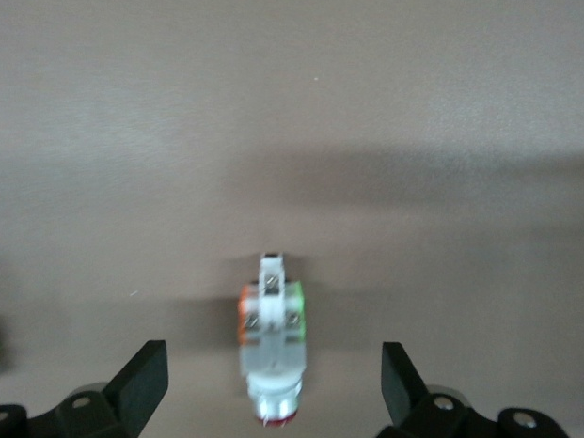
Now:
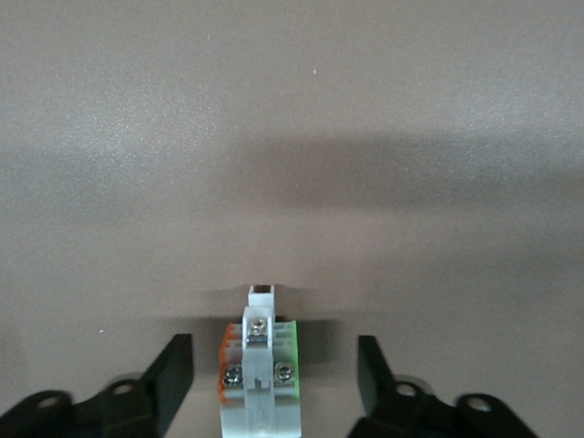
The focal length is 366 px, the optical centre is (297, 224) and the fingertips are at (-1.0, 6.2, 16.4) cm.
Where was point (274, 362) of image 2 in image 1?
[284, 311]
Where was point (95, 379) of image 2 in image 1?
[129, 333]
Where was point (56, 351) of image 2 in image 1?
[95, 310]
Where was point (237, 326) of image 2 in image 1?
[250, 287]
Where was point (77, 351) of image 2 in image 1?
[113, 311]
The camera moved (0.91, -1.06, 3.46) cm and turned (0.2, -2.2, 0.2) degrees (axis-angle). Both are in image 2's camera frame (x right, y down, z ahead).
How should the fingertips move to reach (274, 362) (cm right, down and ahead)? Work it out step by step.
Same point in image 1: (284, 311)
Lens distortion: small
Corrected for the turn = (284, 311) rotated by (-0.2, 2.2, -0.2) degrees = (298, 312)
Shift in y = 312 - 362 = -50 px
Pixels from centre = 312 - 224 = 88 px
Depth = (focal length * move down - pixels from centre * move ahead) / shift = (366 * (-1.06) - 88 * 3.46) / (-50) = (-387.96 - 304.48) / (-50) = -692.44 / (-50) = 13.8 cm
Right of the camera = (x - centre x) * depth / focal length = (274 - 297) * 13.8 / 366 = -0.9 cm
Down from the camera = (y - centre y) * depth / focal length = (362 - 224) * 13.8 / 366 = 5.2 cm
From the fingertips = (right, down, depth) - fingertips = (-0.9, 5.2, 13.8) - (-1.0, 6.2, 16.4) = (0.1, -1.0, -2.6) cm
If I closed now, would that point be between the fingertips? maybe
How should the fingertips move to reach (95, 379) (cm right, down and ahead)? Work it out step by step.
Same point in image 1: (129, 333)
Lens distortion: small
Corrected for the turn = (129, 333) rotated by (-0.2, 2.2, -0.2) degrees = (146, 333)
Shift in x = 146 - 95 = 51 px
Pixels from centre = 146 - 297 = -151 px
Depth = (focal length * move right - pixels from centre * move ahead) / shift = (366 * 0.91 - (-151) * 3.46) / 51 = (333.06 - (-522.46)) / 51 = 855.52 / 51 = 16.8 cm
Right of the camera ≈ -9.4 cm
Down from the camera ≈ 7.2 cm
From the fingertips = (right, down, depth) - fingertips = (-9.4, 7.2, 16.8) - (-1.0, 6.2, 16.4) = (-8.4, 1.0, 0.4) cm
If I closed now, would that point be between the fingertips? no
